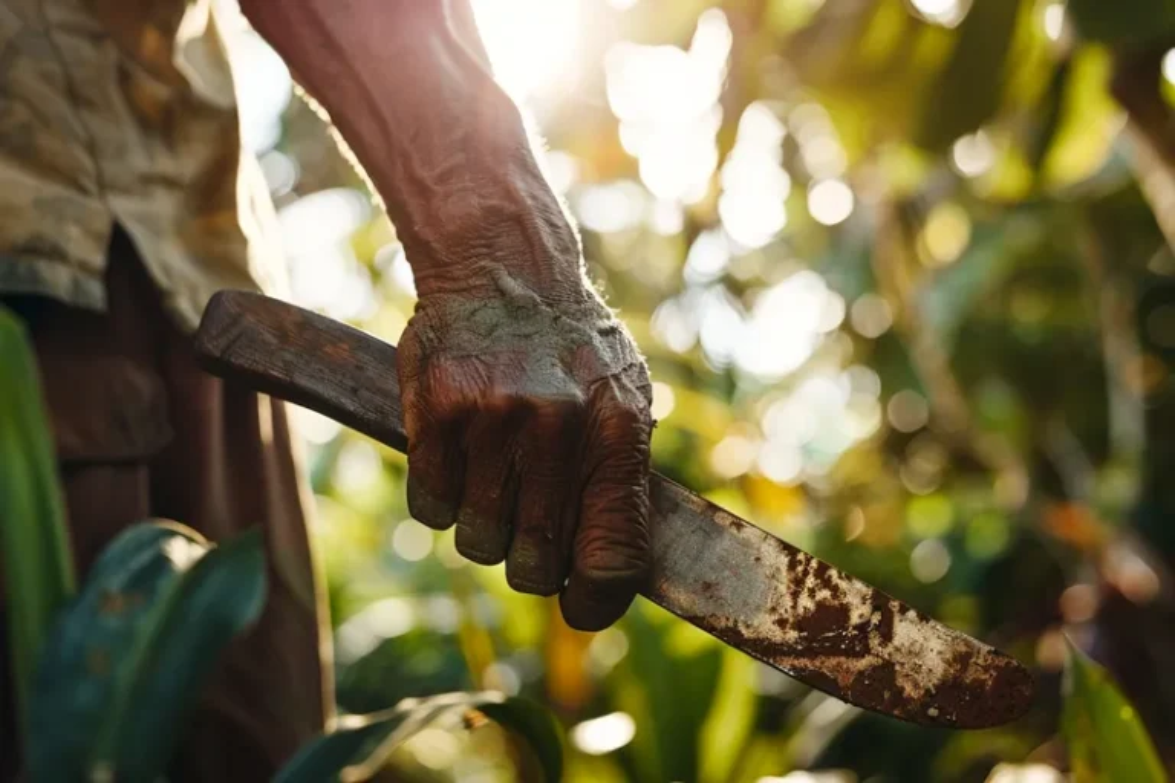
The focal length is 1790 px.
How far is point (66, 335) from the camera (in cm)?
117.0
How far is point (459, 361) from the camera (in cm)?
87.1
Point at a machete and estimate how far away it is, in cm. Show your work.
Pixel: (686, 542)
Edge pixels: (208, 309), (1022, 713)
Size in the image = sqrt((1022 - 208)**2 + (713 - 309)**2) = 909 px
Physical size ~ 45.0 cm
Distance = focal length * physical size / size in the image = 1790 * 45.0 / 909 = 88.6 cm
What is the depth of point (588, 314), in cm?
89.8
